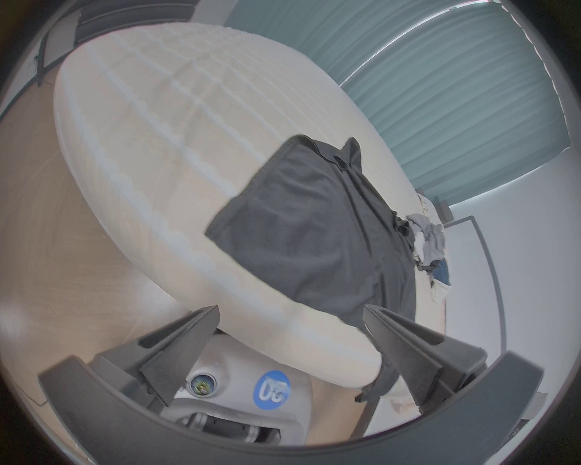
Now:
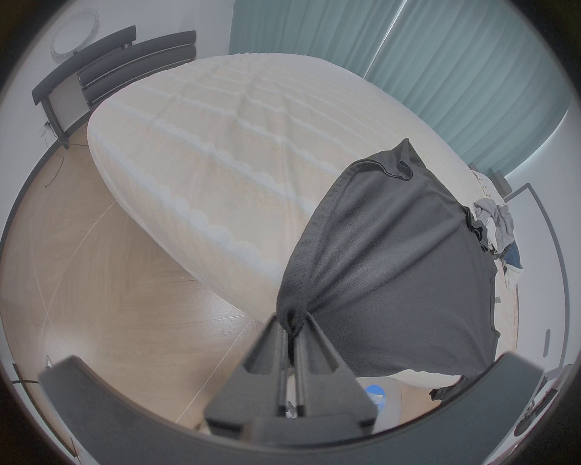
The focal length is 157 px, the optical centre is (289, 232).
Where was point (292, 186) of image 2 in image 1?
[184, 138]
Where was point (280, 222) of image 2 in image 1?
[158, 163]
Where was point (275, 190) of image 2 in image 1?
[167, 138]
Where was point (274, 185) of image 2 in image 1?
[169, 134]
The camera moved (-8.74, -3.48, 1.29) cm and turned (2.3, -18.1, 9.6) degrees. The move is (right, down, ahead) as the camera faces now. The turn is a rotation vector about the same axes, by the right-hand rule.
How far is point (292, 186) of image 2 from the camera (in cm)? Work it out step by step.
Match in image 1: (184, 138)
Lens distortion: too large to triangulate
Estimated depth ≈ 16.6 cm
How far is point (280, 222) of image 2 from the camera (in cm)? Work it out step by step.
Match in image 1: (158, 163)
Lens distortion: too large to triangulate
Estimated depth ≈ 14.7 cm
